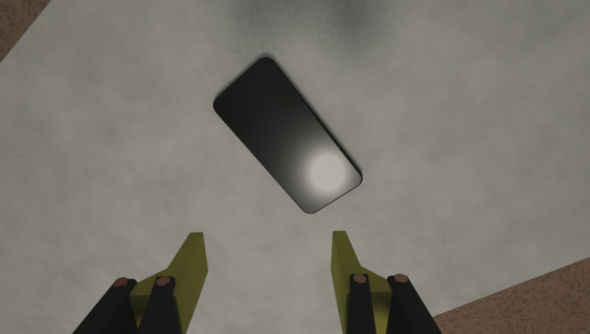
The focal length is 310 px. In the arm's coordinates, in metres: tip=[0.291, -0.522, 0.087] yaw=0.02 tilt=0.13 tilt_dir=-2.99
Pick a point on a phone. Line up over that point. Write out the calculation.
Phone: pixel (286, 136)
Where the gripper would land: (299, 142)
Offset right in the picture ≈ -0.012 m
Offset up in the picture ≈ 0.006 m
Picture right, in the arm's axes = (cos(yaw), sin(yaw)) = (cos(0.02), sin(0.02)) = (1.000, 0.020)
Picture up, in the arm's axes = (-sin(yaw), cos(yaw)) = (-0.020, 1.000)
Move = offset right × picture right + offset up × picture up = -0.012 × (1.000, 0.020) + 0.006 × (-0.020, 1.000) = (-0.012, 0.006) m
Target = tip + move = (0.291, -0.522) + (-0.012, 0.006) = (0.279, -0.516) m
Distance to move = √((-0.012)² + 0.006²) = 0.013 m
Lined up to begin with (within 0.02 m)? 0.013 < 0.02, so yes
